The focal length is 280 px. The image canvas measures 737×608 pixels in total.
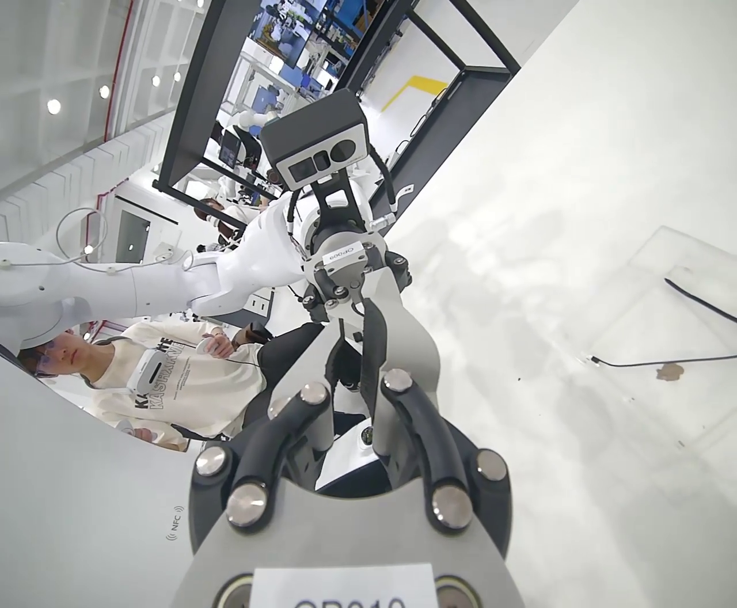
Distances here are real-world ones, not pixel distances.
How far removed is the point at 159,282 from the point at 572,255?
0.54 metres

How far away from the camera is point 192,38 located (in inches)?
127.29

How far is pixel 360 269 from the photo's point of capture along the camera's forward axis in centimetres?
21.6

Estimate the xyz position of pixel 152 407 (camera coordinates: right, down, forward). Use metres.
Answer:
(-0.637, 0.324, 0.830)

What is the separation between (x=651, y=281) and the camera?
178mm

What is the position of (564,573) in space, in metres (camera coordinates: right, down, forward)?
(0.133, 0.175, 0.161)

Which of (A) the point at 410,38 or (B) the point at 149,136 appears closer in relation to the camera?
(A) the point at 410,38

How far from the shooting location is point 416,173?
0.84 metres

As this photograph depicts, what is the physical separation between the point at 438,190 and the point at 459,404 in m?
0.31

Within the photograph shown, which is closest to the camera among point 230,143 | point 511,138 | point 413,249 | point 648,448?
point 648,448

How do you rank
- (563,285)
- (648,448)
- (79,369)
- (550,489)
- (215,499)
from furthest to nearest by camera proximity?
(79,369)
(563,285)
(550,489)
(648,448)
(215,499)

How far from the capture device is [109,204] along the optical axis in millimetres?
3255

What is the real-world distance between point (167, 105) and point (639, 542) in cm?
530.2

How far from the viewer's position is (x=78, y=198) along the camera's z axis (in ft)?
8.77

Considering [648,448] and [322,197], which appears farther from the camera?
[322,197]

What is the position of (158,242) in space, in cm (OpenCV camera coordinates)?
(-276.5, -80.5, 368.8)

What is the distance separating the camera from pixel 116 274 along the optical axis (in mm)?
402

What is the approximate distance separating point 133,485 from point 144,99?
459.9cm

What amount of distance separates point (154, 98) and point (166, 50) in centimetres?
60.0

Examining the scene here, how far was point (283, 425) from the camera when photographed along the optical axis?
0.07m

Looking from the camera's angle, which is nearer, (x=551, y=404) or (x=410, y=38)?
(x=551, y=404)

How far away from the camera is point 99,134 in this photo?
9.618 feet

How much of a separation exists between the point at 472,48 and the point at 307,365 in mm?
2171
